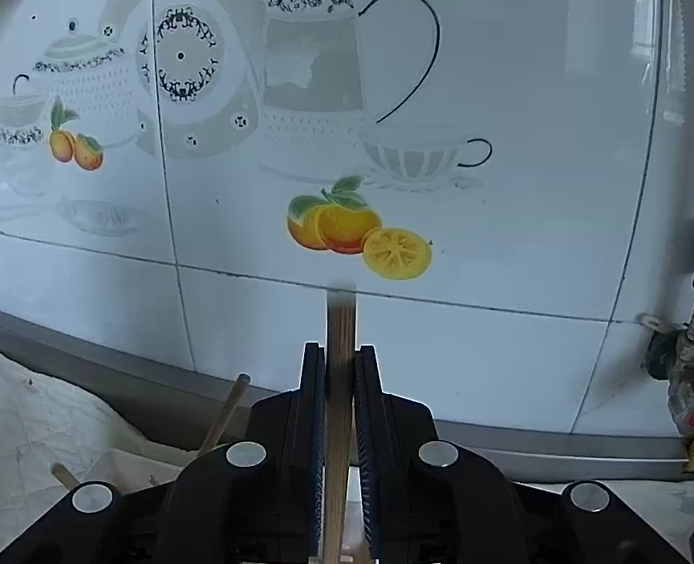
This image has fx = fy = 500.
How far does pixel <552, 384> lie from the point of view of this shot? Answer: 347 millimetres.
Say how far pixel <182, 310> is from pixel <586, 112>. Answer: 343 millimetres or so.
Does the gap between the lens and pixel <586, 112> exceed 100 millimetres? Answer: yes
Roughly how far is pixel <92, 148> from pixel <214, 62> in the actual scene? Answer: ~137 millimetres
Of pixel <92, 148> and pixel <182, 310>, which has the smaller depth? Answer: I'd say pixel <92, 148>.
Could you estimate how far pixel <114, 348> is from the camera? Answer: Roughly 458 millimetres.
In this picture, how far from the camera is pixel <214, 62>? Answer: Around 296 millimetres.
